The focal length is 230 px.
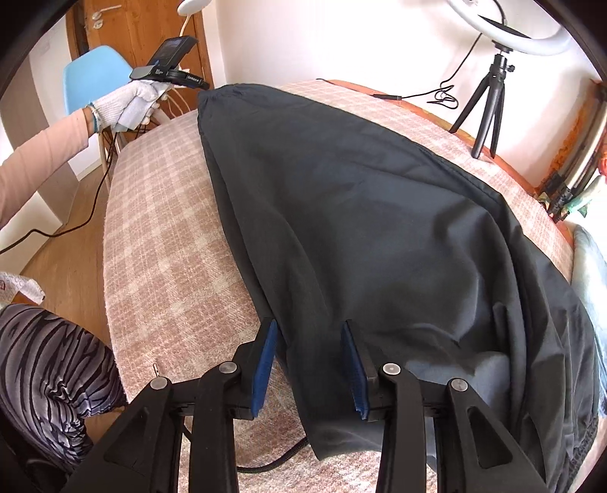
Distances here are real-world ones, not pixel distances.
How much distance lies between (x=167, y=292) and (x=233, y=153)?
180mm

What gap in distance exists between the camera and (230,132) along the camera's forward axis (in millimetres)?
286

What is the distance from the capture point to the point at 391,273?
0.16 m

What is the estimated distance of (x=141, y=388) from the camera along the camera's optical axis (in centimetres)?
12.0

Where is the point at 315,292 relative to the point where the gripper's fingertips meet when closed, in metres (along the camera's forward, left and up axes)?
(0.020, -0.005, 0.017)

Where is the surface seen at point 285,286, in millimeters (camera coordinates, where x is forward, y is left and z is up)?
(150, 13, -16)

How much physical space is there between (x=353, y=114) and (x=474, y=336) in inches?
13.56

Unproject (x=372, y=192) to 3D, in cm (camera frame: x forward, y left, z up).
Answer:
(20.7, -6.2, 6.5)

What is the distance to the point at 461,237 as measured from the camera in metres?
0.17

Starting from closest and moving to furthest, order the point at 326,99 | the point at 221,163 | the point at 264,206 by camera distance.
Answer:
the point at 264,206 < the point at 221,163 < the point at 326,99

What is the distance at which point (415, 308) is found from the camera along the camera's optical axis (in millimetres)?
144

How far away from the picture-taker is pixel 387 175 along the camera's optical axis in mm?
219

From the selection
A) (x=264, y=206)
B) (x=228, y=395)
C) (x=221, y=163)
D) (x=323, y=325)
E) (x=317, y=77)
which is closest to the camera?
(x=228, y=395)

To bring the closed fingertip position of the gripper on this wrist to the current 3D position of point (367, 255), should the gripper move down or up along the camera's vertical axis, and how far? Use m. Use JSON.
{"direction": "up", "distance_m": 0.041}

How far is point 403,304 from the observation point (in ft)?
0.48

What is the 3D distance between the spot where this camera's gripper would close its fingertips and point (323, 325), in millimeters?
12

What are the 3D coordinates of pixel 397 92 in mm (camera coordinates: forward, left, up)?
(439, -229, 426)

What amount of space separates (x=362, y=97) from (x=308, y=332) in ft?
1.64

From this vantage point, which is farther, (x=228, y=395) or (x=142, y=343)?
(x=142, y=343)

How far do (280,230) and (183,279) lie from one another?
3.46 inches

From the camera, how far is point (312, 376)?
0.12 meters

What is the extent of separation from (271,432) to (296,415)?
0.063 feet

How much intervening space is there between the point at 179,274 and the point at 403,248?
0.593 ft

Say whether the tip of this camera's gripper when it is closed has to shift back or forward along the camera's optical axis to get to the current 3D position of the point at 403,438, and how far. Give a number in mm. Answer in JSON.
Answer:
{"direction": "back", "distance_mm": 85}

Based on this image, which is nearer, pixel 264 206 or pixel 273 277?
pixel 273 277

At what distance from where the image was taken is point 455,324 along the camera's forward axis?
131 mm

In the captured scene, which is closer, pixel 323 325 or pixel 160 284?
pixel 323 325
